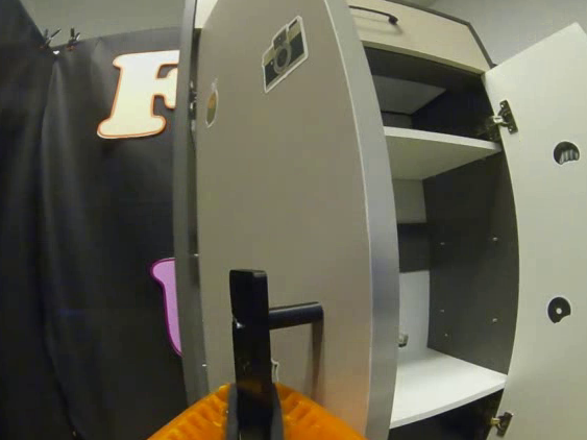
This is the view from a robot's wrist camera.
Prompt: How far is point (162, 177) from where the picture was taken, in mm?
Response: 235 millimeters

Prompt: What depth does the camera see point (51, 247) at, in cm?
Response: 20.9 centimeters

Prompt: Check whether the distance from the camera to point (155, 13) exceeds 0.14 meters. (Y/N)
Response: Y

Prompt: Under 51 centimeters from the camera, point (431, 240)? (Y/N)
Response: Y

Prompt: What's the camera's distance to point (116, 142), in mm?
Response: 230 millimeters

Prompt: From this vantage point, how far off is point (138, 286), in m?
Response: 0.225 meters

